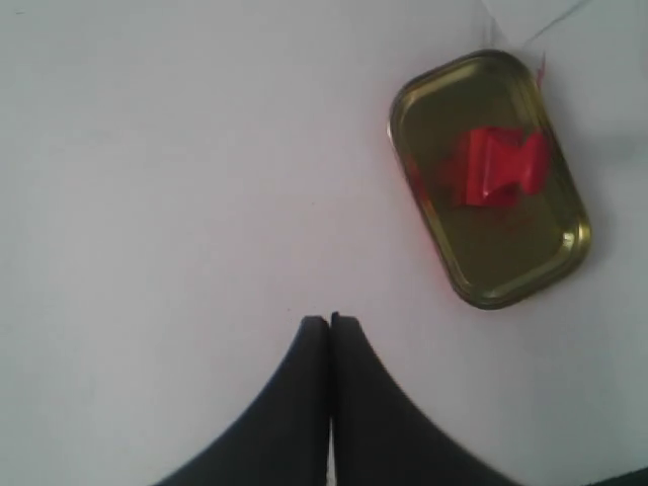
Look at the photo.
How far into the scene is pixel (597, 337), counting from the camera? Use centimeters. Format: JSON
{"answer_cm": 28.4}
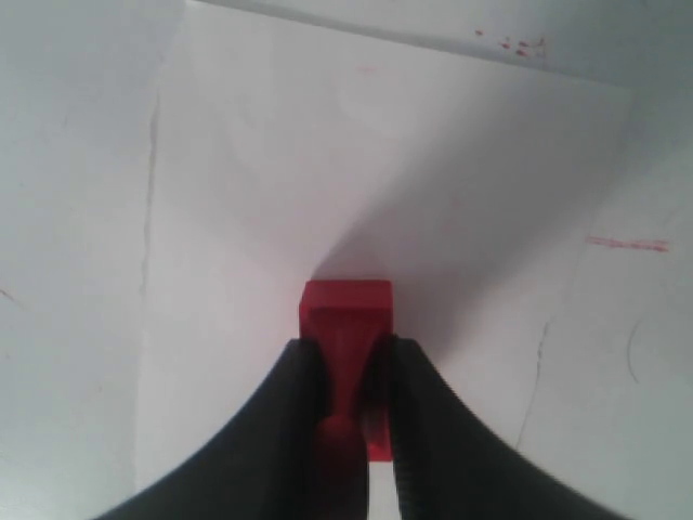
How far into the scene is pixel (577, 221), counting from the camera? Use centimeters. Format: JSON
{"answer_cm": 12.6}
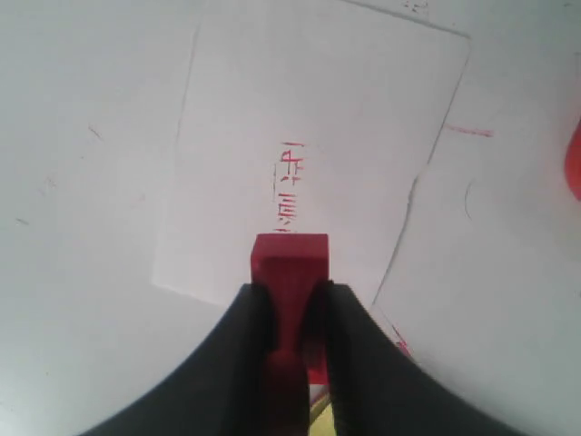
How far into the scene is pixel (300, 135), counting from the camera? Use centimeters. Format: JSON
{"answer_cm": 19.2}
